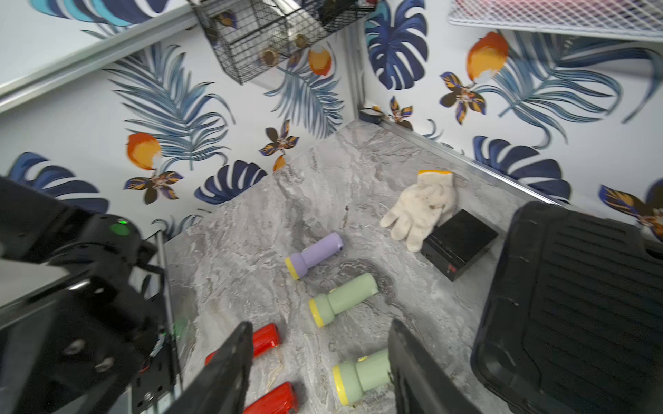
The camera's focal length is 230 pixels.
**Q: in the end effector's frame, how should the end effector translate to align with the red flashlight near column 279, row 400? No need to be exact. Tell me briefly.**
Approximately 6 centimeters to the left and 30 centimeters down.

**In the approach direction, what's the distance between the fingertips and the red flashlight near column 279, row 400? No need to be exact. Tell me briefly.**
About 12 centimeters, forward only.

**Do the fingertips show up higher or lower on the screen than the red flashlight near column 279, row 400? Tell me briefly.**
In the shot, the fingertips appear higher than the red flashlight near column 279, row 400.

